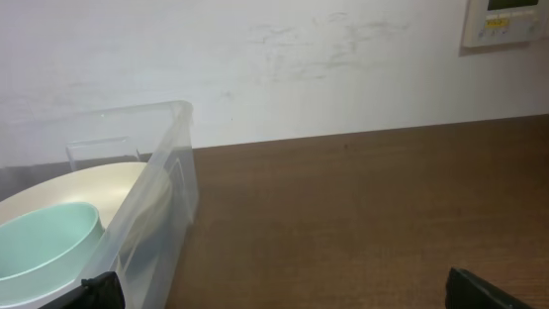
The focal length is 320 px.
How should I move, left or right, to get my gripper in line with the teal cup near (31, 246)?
left

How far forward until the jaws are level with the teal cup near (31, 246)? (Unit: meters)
0.110 meters

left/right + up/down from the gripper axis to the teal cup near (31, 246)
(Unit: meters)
0.174 meters to the left, 0.071 meters down

